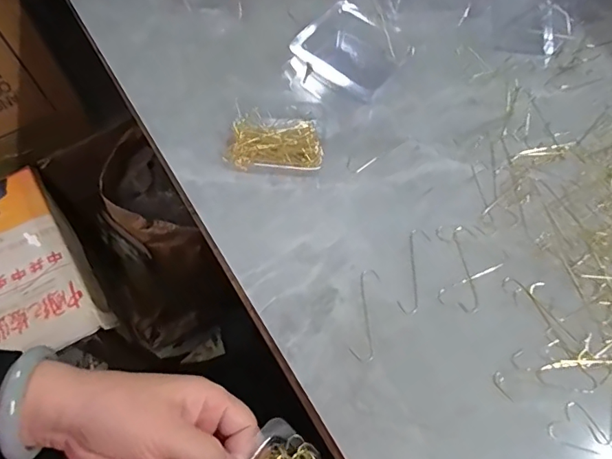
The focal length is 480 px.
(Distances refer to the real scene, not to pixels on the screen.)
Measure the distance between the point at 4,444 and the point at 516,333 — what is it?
32.1 centimetres

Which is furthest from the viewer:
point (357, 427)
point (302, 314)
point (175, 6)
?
point (175, 6)

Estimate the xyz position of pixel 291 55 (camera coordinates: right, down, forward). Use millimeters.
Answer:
(-12, -150, 412)

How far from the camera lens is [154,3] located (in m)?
0.443

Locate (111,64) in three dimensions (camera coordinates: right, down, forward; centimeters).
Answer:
(-16.7, -14.1, 41.0)

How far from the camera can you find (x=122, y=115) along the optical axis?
77.8cm

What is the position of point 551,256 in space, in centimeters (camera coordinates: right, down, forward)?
(17.6, 1.9, 34.3)

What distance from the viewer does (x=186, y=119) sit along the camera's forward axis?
1.276 feet

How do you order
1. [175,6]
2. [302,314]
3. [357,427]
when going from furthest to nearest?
1. [175,6]
2. [302,314]
3. [357,427]

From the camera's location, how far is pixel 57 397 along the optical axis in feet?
0.915

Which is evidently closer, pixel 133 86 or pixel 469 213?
pixel 469 213

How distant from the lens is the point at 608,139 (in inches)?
15.11

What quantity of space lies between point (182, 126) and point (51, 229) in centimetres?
36.3

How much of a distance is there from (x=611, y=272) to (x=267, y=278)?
241 mm

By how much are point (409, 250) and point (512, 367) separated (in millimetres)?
101

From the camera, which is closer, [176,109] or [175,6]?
[176,109]

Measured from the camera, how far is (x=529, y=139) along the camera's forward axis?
38.4 cm

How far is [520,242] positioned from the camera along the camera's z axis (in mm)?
347

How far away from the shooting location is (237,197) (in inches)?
14.30

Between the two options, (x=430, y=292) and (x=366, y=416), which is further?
(x=430, y=292)

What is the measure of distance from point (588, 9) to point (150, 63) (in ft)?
1.310

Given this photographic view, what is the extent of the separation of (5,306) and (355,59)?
1.697ft

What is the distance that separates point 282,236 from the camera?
0.346 m
